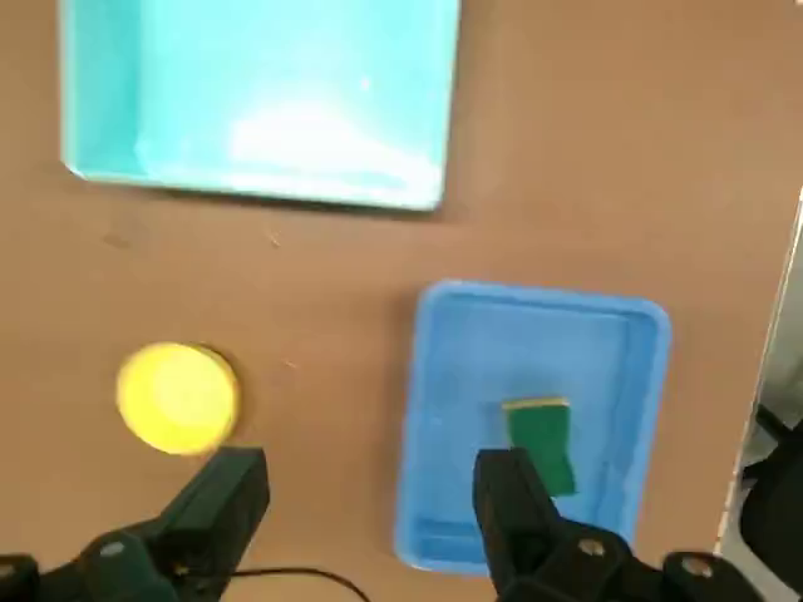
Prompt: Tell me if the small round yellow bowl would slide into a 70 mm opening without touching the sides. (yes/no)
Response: No

